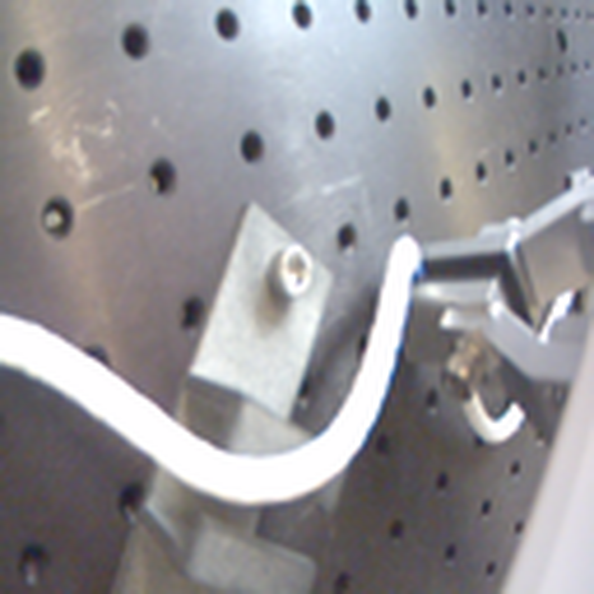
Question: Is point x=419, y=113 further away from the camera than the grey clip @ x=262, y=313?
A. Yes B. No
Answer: A

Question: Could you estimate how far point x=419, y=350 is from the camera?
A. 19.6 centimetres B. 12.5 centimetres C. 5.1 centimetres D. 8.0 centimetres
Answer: B

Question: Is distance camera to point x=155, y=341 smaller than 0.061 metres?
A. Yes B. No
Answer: B

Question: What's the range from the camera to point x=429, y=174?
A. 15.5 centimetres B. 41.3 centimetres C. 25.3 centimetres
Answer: A

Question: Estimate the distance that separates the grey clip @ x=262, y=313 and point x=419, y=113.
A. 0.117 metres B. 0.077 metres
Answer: B

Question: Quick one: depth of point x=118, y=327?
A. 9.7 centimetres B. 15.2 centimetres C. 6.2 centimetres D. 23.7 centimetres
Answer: A

